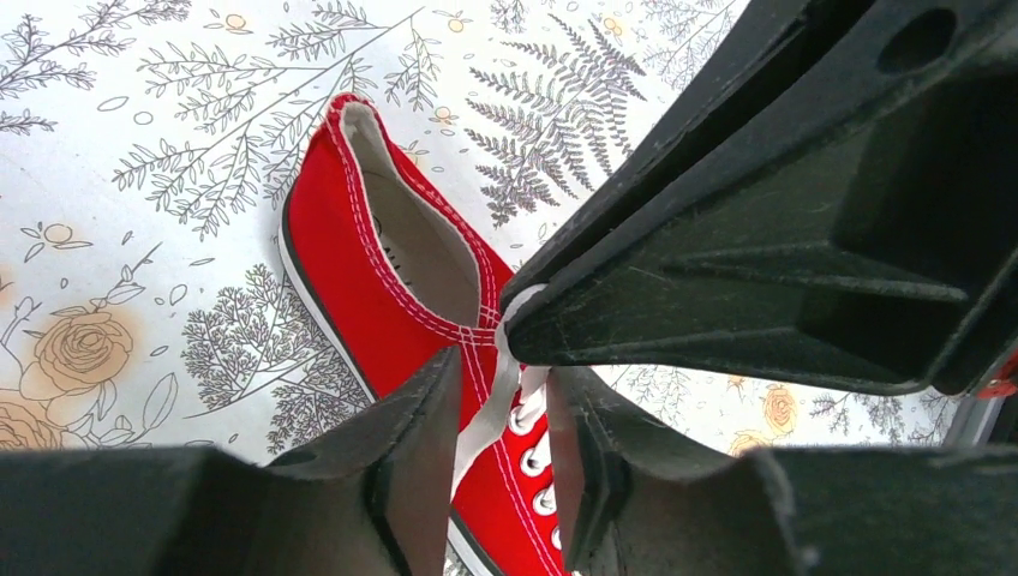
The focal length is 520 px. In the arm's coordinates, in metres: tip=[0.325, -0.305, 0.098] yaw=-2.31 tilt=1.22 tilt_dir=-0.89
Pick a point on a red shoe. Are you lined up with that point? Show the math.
Red shoe: pixel (397, 273)
Where the gripper would land if it went straight down: (504, 358)
Gap right in the picture ≈ -0.026 m
Gap up in the picture ≈ 0.034 m
Picture right, in the arm's axes = (cos(yaw), sin(yaw)) = (cos(-2.31), sin(-2.31)) = (-0.674, -0.739)
Picture up, in the arm's axes = (-sin(yaw), cos(yaw)) = (0.739, -0.674)
Move = gap right * picture right + gap up * picture up = -0.026 * (-0.674, -0.739) + 0.034 * (0.739, -0.674) = (0.043, -0.004) m
Target = tip + move = (0.325, -0.305) + (0.043, -0.004) = (0.368, -0.309) m
Length of the move = sqrt(0.043^2 + (-0.004)^2) = 0.043 m
Lined up (within 0.02 m)? 0.043 >= 0.02, so no
